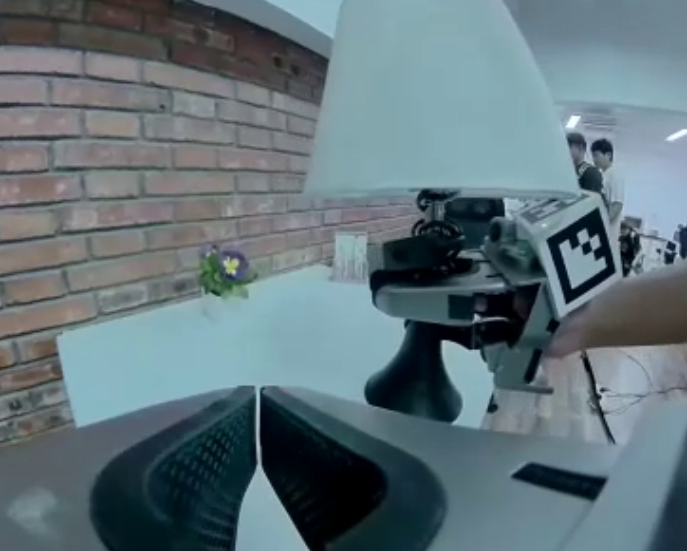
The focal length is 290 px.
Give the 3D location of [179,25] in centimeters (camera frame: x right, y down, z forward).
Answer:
(-31.3, -54.7, 41.5)

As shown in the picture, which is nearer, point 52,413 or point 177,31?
point 52,413

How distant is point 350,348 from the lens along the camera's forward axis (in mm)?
521

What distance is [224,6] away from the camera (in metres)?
0.43

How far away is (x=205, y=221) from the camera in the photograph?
60.3cm

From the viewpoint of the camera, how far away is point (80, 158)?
0.34m

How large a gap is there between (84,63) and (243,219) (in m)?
0.51

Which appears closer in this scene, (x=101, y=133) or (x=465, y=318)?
(x=465, y=318)

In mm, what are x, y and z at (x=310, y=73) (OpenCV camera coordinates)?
(-68, -634, 785)

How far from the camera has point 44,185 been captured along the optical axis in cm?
29.4

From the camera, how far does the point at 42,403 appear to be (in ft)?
1.14

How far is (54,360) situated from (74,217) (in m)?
0.29

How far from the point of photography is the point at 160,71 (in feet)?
1.36

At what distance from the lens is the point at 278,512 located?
221mm

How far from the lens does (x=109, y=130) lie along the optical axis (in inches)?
14.48

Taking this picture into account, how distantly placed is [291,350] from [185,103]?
0.56 metres

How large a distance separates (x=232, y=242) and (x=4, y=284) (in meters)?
0.52

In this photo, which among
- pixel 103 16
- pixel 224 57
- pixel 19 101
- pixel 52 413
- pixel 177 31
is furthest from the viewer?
pixel 224 57

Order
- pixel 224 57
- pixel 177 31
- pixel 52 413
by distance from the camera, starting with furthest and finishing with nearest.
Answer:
pixel 224 57
pixel 177 31
pixel 52 413

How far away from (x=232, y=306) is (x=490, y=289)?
1.401 feet

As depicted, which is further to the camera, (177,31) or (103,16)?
(177,31)

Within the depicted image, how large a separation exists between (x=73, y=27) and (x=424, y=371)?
751 millimetres

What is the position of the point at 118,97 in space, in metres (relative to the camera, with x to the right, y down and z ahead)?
(-0.400, -0.339, 0.364)
